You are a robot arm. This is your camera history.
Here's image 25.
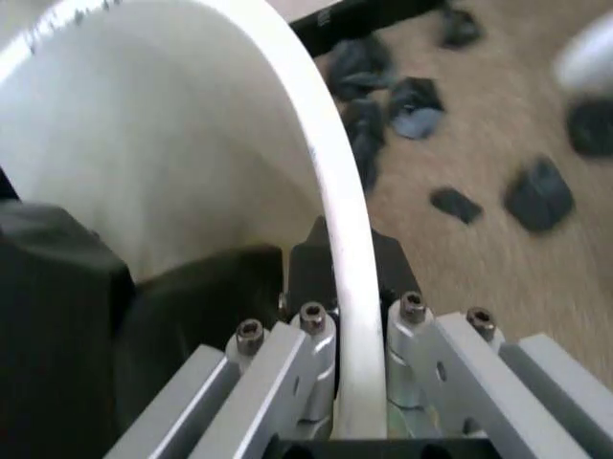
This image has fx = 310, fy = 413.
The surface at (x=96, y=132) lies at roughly nineteen centimetres from the camera.
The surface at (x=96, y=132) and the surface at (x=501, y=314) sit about thirty-five centimetres from each other.
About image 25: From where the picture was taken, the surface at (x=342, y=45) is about forty-one centimetres away.
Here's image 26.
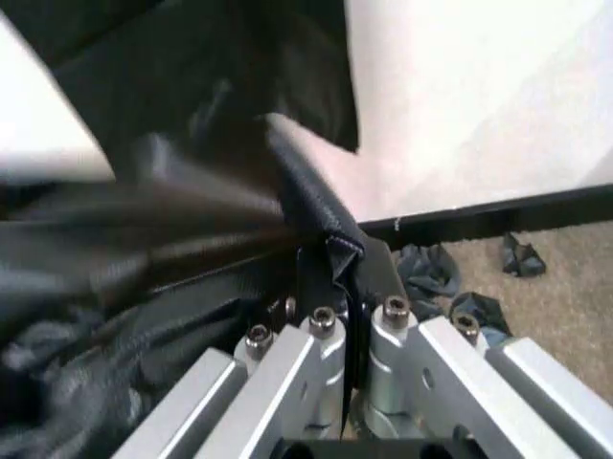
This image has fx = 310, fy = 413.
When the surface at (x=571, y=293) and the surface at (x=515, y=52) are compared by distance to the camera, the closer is the surface at (x=515, y=52).
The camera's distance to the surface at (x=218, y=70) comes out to thirty-one centimetres.
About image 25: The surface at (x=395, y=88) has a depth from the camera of thirty-eight centimetres.
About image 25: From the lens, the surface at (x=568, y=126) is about thirty-two centimetres away.
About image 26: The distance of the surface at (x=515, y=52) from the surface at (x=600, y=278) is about twenty-six centimetres.
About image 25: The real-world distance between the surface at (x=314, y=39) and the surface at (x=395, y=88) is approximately twelve centimetres.
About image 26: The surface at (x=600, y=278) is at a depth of thirty-eight centimetres.
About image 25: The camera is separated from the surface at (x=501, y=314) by twenty-nine centimetres.
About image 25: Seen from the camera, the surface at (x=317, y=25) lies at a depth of thirty-nine centimetres.
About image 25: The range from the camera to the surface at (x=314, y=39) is forty centimetres.
